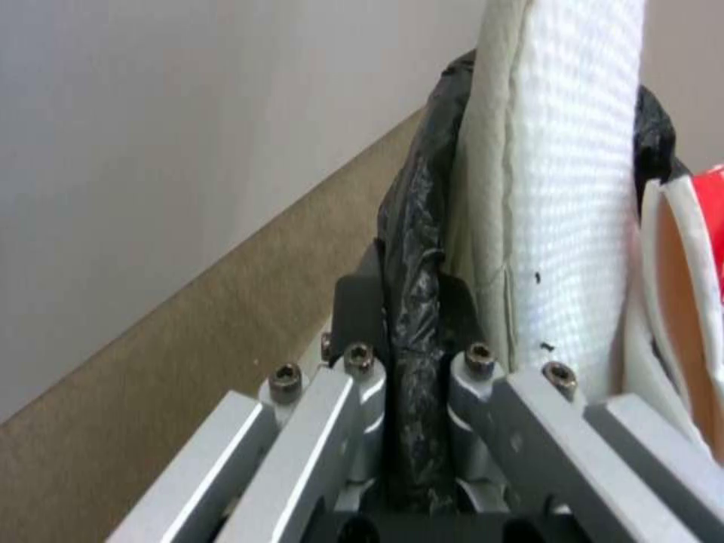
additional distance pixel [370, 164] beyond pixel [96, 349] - 35 cm.
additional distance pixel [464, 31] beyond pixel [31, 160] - 55 cm.
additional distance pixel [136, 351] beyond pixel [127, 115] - 12 cm.
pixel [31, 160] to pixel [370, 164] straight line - 55 cm.
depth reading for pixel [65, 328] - 35 cm.
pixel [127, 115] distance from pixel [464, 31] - 72 cm.
